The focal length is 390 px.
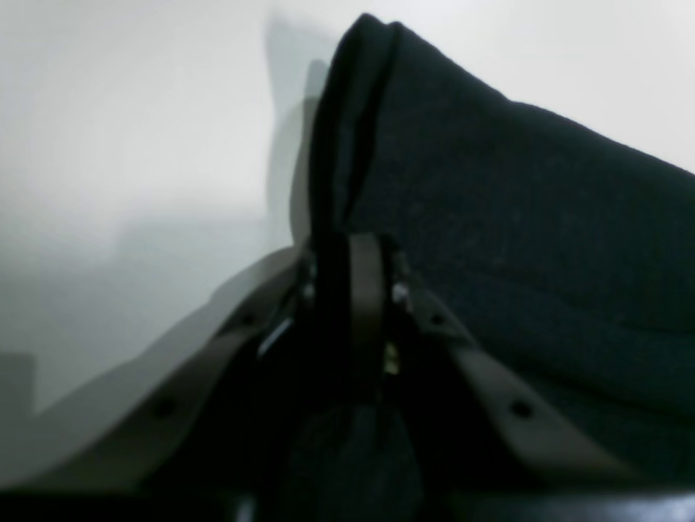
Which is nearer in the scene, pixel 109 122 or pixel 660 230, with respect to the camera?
pixel 109 122

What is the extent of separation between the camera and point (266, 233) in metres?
0.122

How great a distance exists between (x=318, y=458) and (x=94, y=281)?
7.8cm

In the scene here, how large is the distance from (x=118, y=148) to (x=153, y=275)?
37 millimetres

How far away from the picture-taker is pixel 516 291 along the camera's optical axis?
0.462 feet

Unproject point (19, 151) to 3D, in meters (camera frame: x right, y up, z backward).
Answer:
(-0.087, 0.029, -0.103)

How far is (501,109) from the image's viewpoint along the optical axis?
138 millimetres

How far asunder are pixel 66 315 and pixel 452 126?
0.127 m

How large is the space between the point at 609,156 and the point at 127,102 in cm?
17.3

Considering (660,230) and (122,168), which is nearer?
(122,168)

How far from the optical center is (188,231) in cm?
11.4

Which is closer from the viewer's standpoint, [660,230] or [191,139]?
[191,139]

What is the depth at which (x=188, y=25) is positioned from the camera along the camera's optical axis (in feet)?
0.390

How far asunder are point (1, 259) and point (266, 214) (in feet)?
0.228

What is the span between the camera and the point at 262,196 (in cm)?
12.2

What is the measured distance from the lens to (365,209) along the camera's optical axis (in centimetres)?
12.1

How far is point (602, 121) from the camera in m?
0.172

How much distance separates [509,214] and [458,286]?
33mm

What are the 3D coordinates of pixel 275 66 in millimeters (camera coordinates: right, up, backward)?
(-23, 62, -127)

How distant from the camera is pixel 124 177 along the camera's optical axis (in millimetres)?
110

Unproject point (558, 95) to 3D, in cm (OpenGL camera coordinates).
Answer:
(8.9, 6.9, -16.6)
